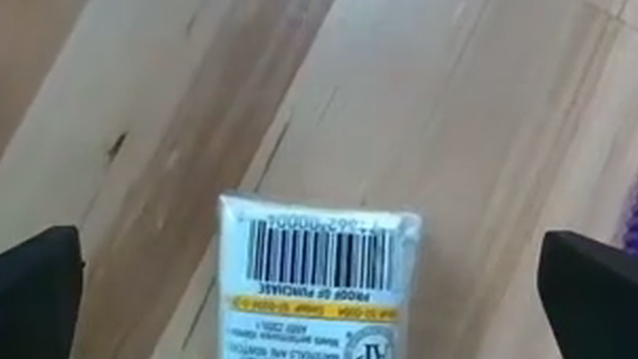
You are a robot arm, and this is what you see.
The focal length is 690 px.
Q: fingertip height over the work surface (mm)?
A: 27 millimeters
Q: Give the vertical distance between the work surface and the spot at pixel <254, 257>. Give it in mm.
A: 15 millimeters
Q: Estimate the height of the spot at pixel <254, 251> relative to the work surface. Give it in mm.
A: 15 millimeters
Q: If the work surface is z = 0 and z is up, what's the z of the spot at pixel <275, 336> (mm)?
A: 16 millimeters
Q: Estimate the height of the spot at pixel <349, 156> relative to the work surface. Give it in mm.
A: 0 millimeters
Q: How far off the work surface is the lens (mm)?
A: 136 millimeters
